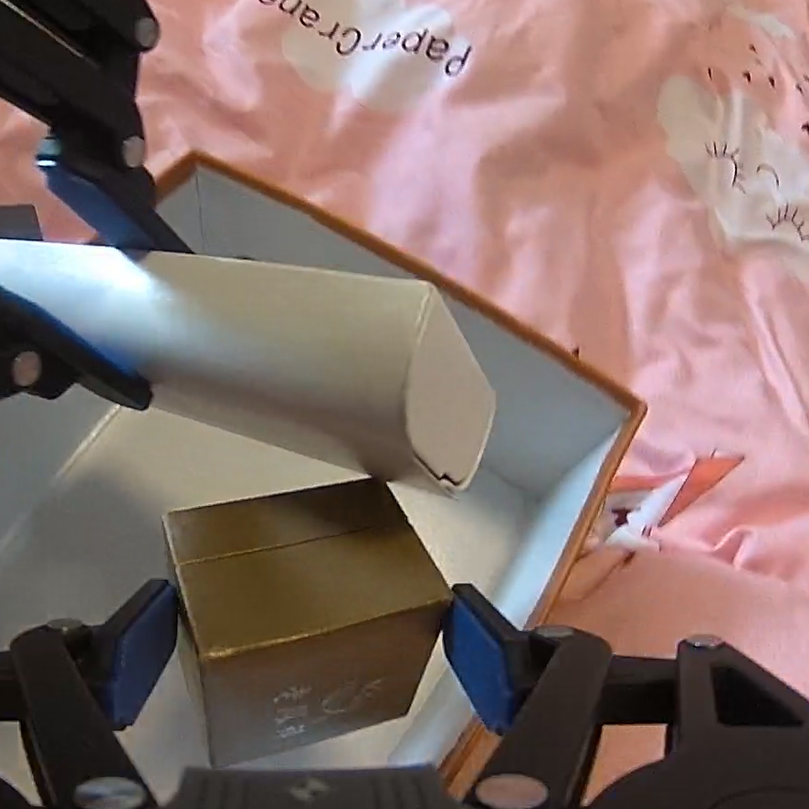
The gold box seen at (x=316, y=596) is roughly 5 centimeters across.
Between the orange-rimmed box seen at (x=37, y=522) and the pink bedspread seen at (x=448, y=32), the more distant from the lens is the pink bedspread.
